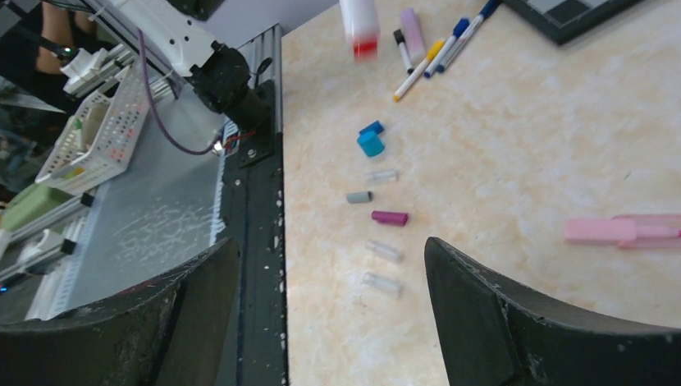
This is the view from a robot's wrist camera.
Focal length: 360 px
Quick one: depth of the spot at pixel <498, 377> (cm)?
8 centimetres.

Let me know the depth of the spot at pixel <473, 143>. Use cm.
40 centimetres.

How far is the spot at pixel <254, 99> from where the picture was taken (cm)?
59 centimetres.

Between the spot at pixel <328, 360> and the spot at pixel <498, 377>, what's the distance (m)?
0.30 metres.

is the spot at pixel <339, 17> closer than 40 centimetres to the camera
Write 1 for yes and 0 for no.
0

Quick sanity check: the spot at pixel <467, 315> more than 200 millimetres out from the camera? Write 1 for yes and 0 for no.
0

